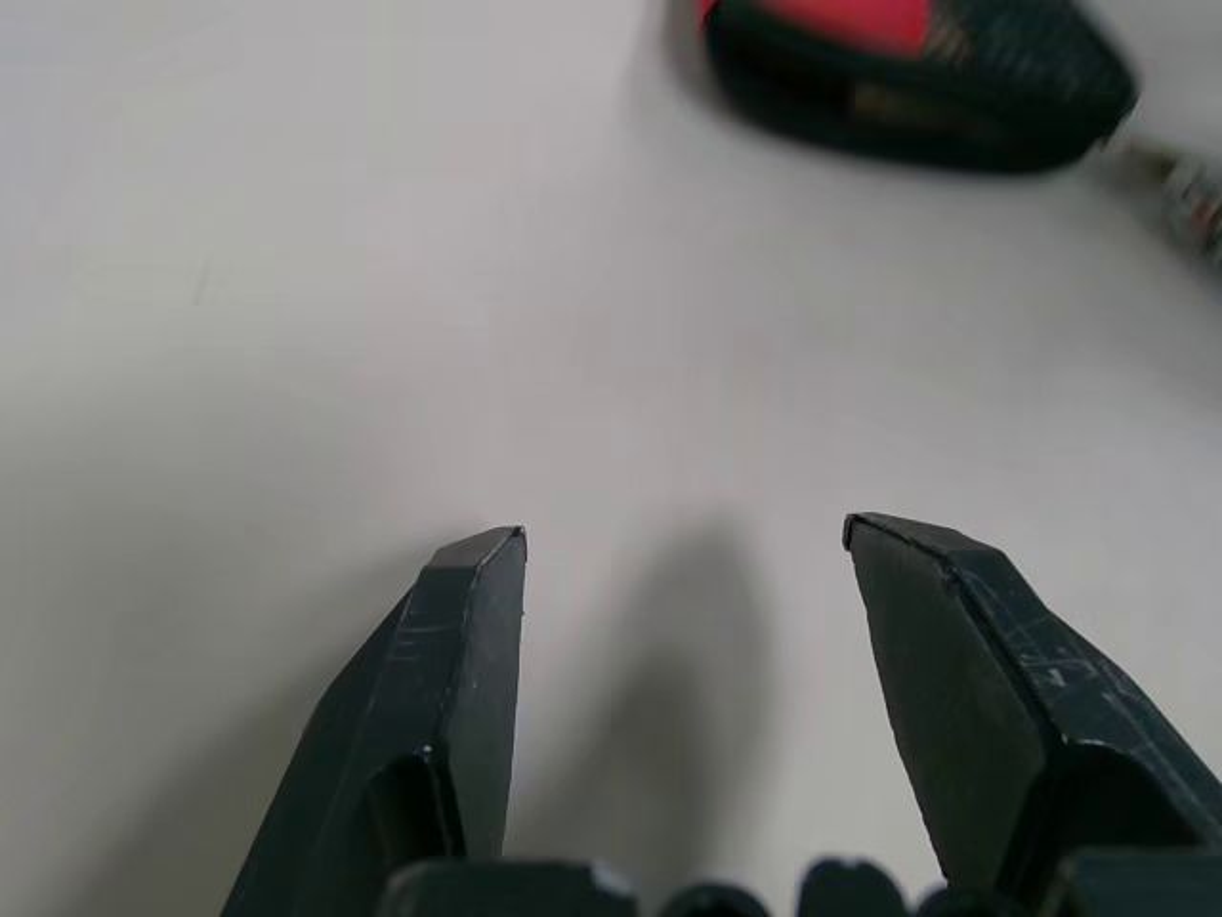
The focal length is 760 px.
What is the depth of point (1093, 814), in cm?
6.1
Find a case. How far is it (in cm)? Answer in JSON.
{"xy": [919, 67], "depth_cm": 18.5}
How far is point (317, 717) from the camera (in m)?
0.064
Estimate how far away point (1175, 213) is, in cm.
20.8
